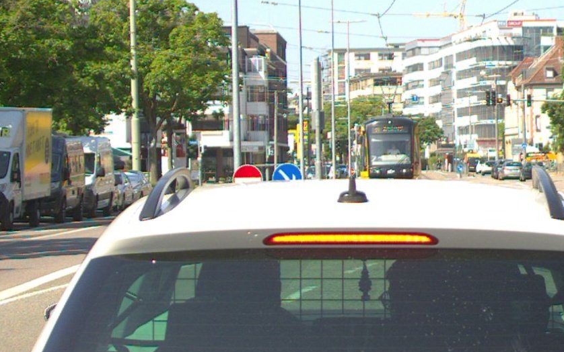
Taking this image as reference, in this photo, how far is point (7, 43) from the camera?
64.7m

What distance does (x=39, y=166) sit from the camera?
59.1 meters

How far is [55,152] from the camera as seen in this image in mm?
61184

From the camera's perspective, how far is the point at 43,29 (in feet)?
216

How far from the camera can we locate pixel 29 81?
2945 inches

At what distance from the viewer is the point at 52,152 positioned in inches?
2391

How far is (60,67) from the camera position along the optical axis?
74.2 metres

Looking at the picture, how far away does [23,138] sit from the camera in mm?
59324

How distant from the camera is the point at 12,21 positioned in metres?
66.6
